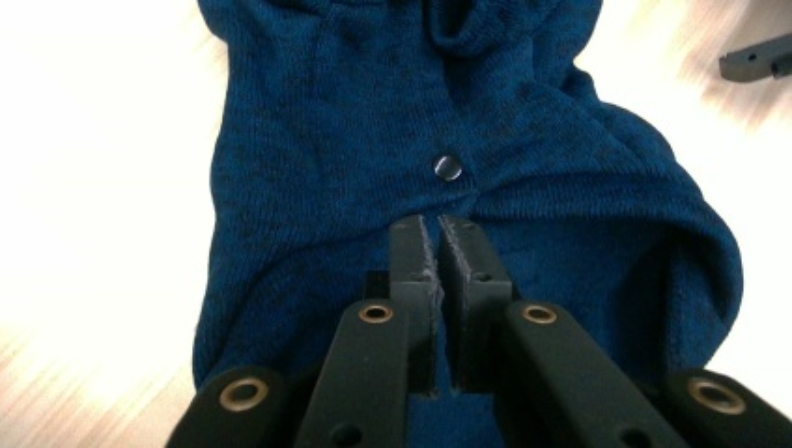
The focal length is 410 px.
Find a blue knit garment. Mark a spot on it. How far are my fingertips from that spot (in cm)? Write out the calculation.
Where the fingertips would meet: at (432, 247), depth: about 11.2 cm
Blue knit garment: at (380, 84), depth: about 18.7 cm
Forward = object depth - fingertip depth = 18.7 - 11.2 = 7.5 cm
Right of the fingertips: about -1.7 cm
Down from the fingertips: about -7.1 cm
Distance = sqrt(forward^2 + right^2 + down^2) = sqrt(7.5^2 + (-1.7)^2 + (-7.1)^2) = 10.5 cm
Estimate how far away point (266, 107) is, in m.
0.173
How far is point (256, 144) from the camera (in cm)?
16.7
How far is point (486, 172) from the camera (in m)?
0.177
